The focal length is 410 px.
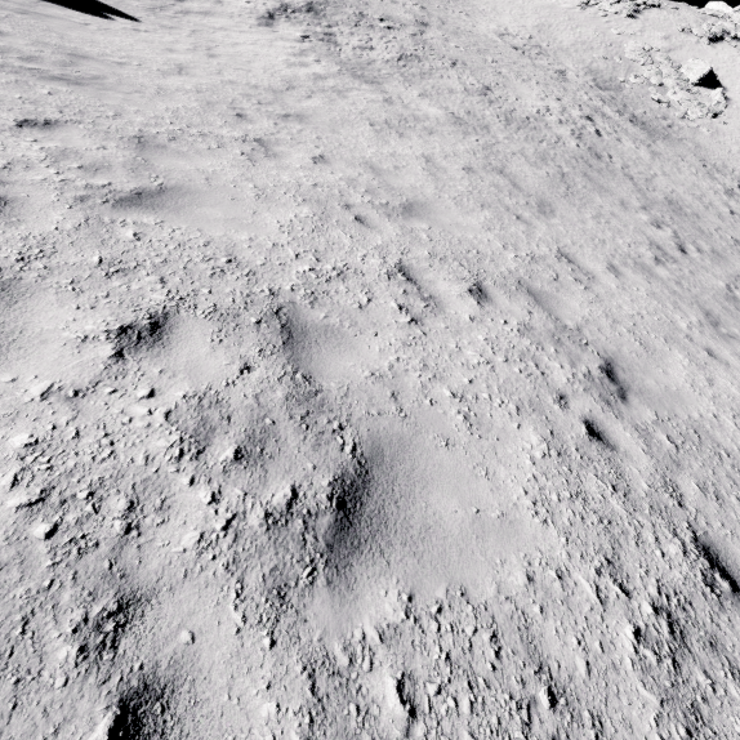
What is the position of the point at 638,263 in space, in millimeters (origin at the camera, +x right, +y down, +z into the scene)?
(5609, -2213, 8726)

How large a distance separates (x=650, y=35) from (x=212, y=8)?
37.9 m

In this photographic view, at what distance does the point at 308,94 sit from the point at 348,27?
10.1m

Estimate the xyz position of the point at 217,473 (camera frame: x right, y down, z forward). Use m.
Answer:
(-0.89, 0.61, 2.39)

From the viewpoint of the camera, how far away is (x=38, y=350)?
8.50 feet

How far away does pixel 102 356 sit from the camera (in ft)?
8.94

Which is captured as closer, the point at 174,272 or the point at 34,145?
the point at 174,272

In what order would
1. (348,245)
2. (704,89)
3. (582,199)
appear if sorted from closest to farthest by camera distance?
(348,245), (582,199), (704,89)

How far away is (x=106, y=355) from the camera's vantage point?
9.00ft

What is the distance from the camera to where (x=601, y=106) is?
76.8ft

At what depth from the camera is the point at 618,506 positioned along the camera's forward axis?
3437 millimetres

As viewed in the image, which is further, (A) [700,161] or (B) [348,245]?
(A) [700,161]

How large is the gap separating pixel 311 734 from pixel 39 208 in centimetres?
455

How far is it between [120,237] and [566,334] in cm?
530

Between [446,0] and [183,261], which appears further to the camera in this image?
[446,0]

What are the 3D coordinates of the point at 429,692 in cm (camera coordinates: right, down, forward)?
(29, 155, 195)

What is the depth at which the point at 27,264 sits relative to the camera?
3136 millimetres

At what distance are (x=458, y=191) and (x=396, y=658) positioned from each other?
8588 mm

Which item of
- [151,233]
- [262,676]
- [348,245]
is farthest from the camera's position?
[348,245]

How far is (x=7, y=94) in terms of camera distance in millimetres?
5501

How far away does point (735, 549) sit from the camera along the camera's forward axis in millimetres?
3548

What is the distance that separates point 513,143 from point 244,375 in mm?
13451

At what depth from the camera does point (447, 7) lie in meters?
28.8
